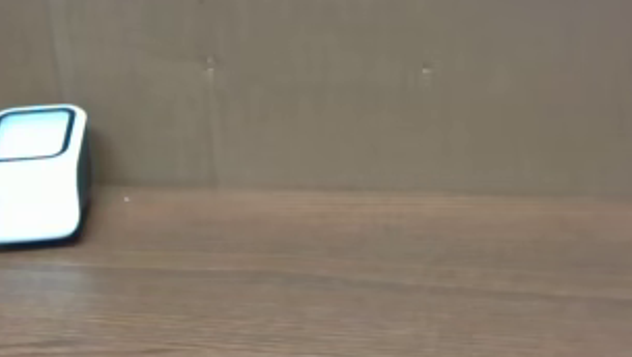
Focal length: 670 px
### I'm checking: pixel [210, 96] further than 11 inches from the camera? Yes or no?
yes

### I'd like the distance from the camera to pixel [81, 345]. Use inches.
16.5 inches.

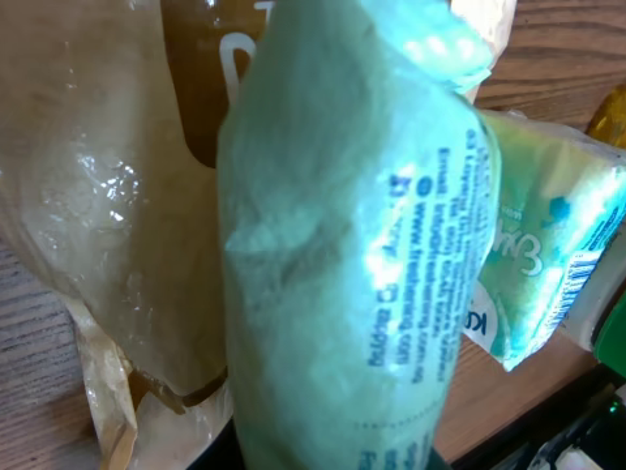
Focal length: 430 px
### I'm checking: pixel [167, 30] further than 2 inches from the camera? Yes or no?
yes

### I'd like the distance from the camera to pixel [518, 270]. Use inches.
5.0 inches.

